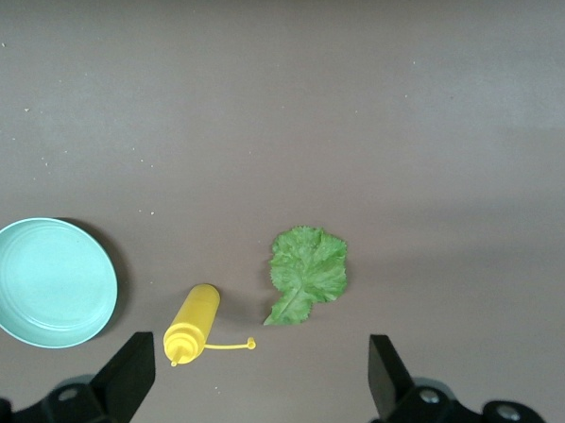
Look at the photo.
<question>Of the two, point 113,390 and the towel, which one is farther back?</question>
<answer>Towel not found.</answer>
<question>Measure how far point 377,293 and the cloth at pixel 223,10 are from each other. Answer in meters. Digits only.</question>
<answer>Not visible.</answer>
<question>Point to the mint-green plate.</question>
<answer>47,280</answer>
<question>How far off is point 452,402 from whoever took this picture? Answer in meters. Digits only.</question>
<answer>0.102</answer>
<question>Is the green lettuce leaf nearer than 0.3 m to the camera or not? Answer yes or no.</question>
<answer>No.</answer>
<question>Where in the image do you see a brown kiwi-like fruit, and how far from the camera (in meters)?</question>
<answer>Not visible.</answer>
